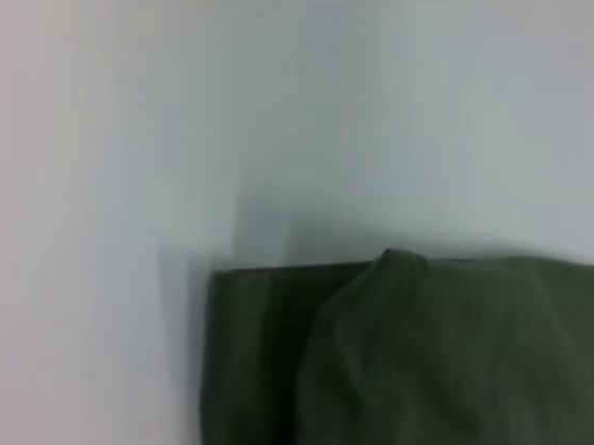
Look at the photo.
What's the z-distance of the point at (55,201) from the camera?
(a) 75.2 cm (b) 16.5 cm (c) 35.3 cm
b
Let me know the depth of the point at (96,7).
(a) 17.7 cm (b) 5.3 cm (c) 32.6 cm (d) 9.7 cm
a
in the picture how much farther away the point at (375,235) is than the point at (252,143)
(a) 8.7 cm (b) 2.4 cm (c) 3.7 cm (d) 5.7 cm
c
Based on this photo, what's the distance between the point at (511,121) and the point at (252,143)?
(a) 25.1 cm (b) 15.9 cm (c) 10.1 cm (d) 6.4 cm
b
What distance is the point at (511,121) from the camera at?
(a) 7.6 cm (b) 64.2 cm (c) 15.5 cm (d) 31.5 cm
d
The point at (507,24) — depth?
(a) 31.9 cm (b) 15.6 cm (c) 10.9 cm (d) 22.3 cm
a
